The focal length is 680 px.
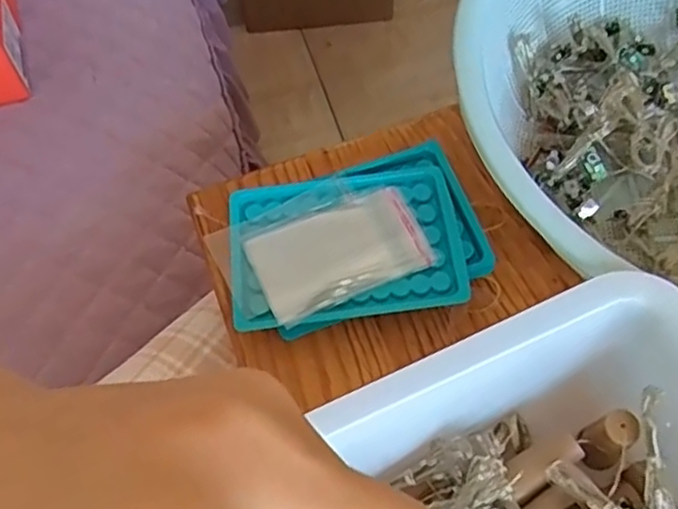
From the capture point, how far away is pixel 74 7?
672mm

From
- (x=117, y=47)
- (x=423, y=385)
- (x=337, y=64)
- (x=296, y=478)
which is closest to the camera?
(x=296, y=478)

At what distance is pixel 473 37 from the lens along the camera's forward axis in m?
0.36

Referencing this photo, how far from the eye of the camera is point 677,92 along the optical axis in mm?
452

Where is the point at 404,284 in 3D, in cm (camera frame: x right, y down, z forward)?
(3.7, 1.7, 38.4)

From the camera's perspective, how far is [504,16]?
1.336 feet

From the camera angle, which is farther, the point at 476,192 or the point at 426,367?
the point at 476,192

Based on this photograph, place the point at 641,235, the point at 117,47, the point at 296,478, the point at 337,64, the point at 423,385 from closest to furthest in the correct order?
1. the point at 296,478
2. the point at 423,385
3. the point at 641,235
4. the point at 117,47
5. the point at 337,64

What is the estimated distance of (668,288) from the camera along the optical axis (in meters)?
0.28

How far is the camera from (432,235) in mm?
402

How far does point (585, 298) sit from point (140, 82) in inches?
18.42

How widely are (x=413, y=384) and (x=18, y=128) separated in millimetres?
467

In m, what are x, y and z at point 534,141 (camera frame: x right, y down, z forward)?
(0.127, -0.073, 0.439)

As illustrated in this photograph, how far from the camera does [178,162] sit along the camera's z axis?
1.938ft

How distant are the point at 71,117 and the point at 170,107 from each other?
85 millimetres

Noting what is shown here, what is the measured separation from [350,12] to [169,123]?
0.74 meters

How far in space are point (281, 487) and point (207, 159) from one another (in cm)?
54.4

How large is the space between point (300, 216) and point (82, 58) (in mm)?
353

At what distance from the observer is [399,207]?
41.0cm

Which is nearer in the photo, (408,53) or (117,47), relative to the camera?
(117,47)

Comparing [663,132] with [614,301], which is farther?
[663,132]

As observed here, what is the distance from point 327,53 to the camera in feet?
4.13

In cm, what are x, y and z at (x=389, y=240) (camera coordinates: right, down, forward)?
(3.0, -0.8, 39.8)
